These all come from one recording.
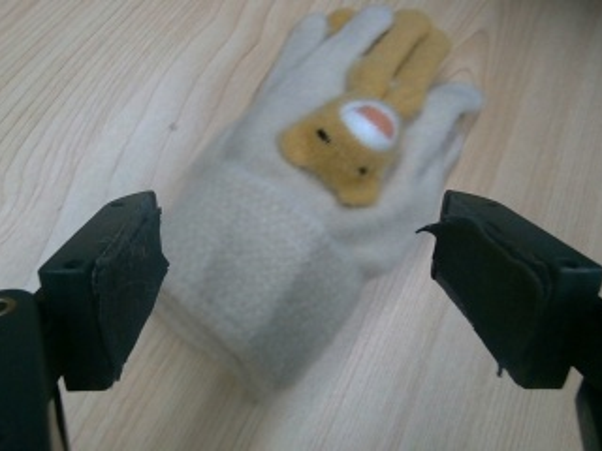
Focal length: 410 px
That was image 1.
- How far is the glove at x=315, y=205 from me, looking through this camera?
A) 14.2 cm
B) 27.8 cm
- A)
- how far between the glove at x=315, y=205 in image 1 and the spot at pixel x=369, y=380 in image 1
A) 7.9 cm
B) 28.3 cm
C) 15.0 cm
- A)
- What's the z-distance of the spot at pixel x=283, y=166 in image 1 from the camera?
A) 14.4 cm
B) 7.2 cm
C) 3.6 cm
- A)
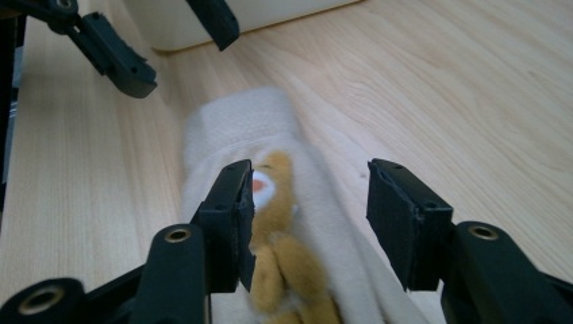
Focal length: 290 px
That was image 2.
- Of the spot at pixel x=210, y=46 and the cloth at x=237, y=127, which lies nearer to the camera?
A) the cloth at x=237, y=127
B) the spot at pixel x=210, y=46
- A)
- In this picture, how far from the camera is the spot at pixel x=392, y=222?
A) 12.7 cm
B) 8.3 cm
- B)
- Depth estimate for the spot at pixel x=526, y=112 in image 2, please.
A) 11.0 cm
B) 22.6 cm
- B)
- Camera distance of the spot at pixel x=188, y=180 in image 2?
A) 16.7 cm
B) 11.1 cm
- A)
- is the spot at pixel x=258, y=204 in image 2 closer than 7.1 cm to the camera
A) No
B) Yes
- A)
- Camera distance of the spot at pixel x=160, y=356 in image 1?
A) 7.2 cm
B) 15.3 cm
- B)
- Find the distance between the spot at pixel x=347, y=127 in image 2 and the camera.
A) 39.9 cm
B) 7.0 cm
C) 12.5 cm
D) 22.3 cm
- D)
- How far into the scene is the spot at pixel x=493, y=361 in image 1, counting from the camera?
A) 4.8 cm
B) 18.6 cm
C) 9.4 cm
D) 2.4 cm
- B)
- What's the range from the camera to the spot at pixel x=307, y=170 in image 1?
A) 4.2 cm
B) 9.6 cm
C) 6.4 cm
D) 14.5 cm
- D)
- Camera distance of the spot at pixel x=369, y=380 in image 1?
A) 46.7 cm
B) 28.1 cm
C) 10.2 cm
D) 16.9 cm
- D)
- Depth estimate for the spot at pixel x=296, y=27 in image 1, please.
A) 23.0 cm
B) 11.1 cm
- A)
